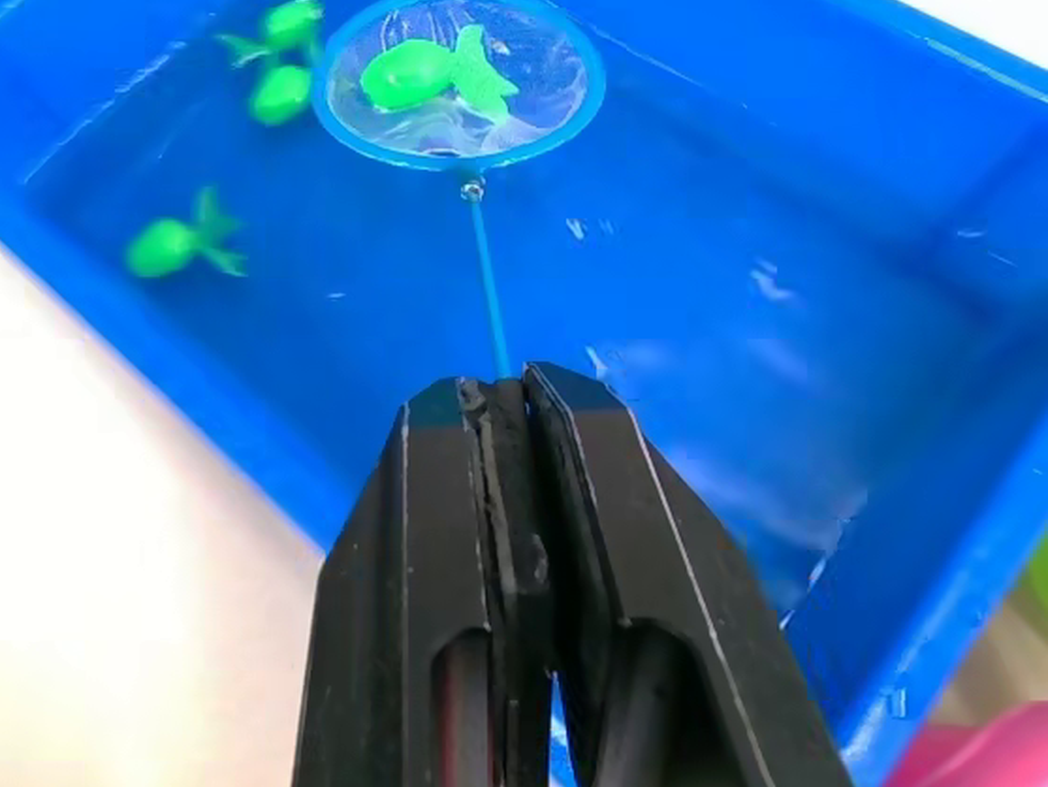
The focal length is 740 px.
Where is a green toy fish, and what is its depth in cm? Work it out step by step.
Location: (414, 72)
Opposite edges: (371, 60), (502, 76)
Span in pixels = sqrt((502 - 371)**2 + (76 - 60)**2) = 132 px
Real span ~ 3.5 cm
Depth = focal length * real span / span in pixels = 740 * 3.5 / 132 = 19.6 cm
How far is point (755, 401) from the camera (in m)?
0.205
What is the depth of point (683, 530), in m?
0.062
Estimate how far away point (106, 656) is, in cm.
21.3
